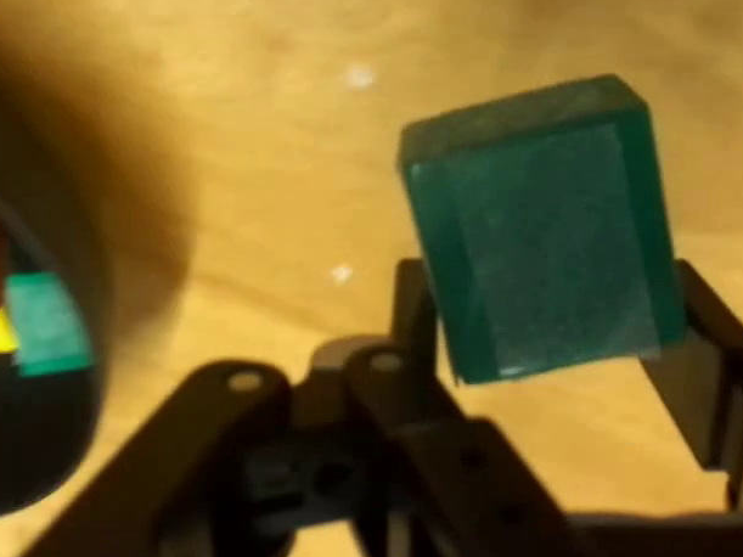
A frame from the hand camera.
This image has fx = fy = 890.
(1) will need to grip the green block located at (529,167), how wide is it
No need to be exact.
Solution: 4 cm
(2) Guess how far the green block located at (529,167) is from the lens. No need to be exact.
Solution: 13 cm
